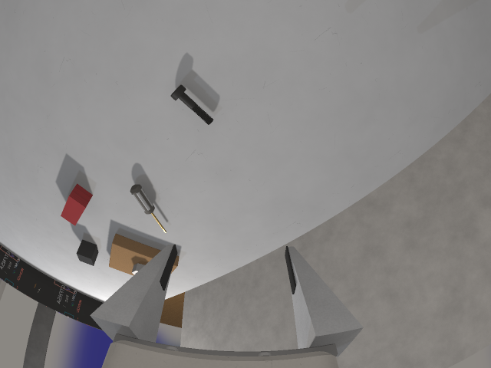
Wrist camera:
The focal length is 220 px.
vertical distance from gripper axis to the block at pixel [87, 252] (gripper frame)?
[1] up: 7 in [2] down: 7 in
2

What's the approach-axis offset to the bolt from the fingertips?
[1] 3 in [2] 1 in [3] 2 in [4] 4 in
4

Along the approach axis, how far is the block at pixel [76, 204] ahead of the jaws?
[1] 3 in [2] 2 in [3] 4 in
3

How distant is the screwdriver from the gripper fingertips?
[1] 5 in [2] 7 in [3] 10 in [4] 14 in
2

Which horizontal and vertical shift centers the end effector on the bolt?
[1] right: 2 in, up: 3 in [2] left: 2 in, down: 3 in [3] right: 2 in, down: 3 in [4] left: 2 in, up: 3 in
4

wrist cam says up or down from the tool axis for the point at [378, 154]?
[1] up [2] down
1

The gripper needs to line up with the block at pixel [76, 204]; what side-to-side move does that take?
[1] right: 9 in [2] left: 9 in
2

